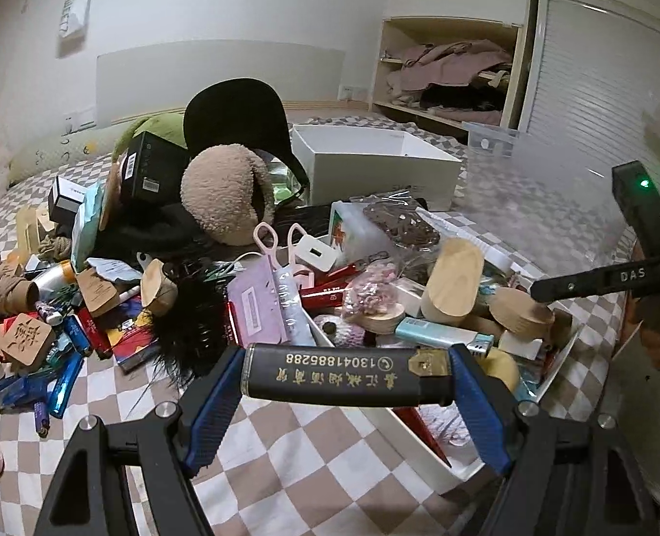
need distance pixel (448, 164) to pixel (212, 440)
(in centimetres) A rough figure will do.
59cm
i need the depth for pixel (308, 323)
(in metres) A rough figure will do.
0.27m
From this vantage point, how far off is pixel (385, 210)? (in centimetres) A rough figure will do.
33cm
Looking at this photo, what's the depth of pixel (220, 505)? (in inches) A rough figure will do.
6in
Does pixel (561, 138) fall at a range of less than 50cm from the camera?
No
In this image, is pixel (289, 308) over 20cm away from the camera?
Yes
